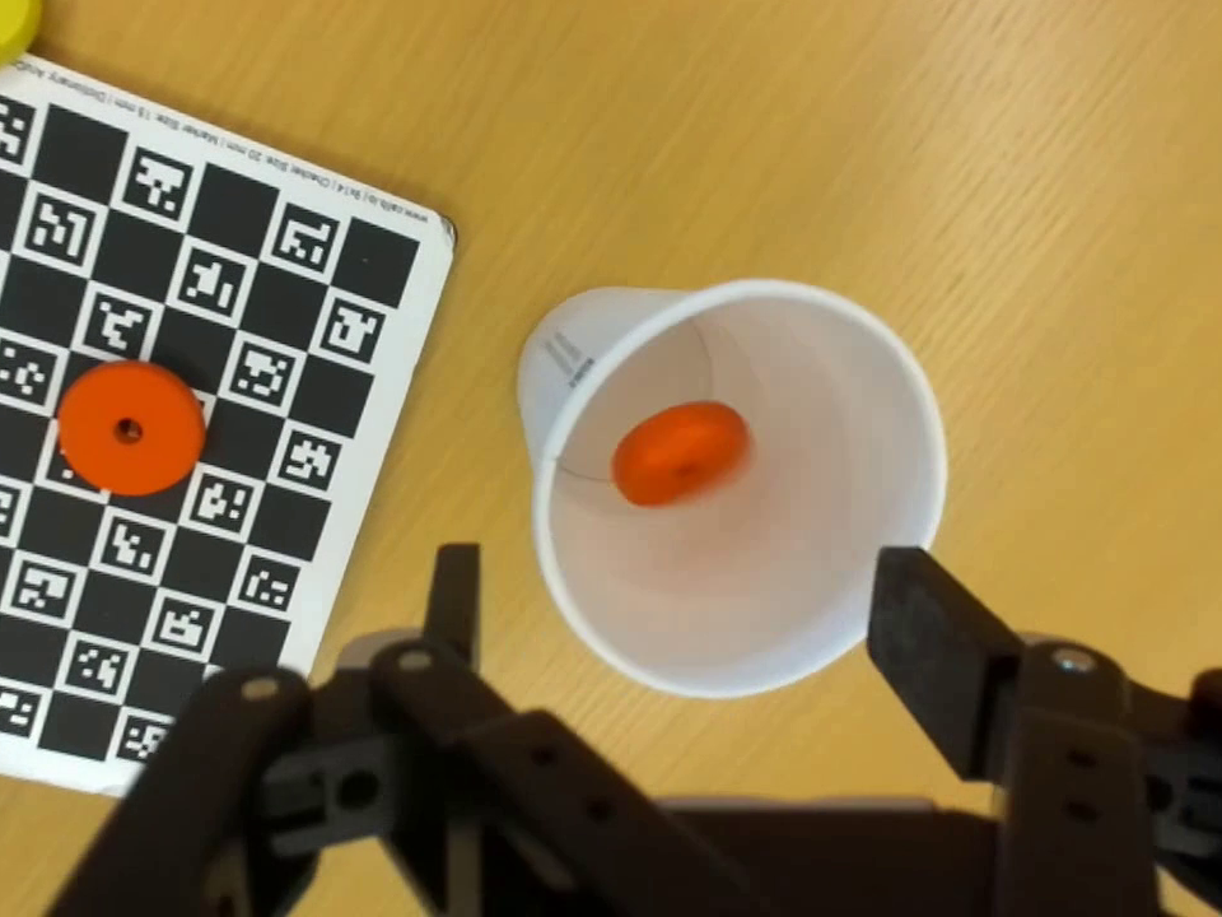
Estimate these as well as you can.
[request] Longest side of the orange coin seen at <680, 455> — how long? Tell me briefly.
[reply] Roughly 4.2 cm.
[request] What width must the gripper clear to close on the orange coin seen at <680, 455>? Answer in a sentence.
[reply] I'd put it at 2.7 cm.
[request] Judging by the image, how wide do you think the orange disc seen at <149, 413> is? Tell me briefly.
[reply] Best guess: 3.8 cm.
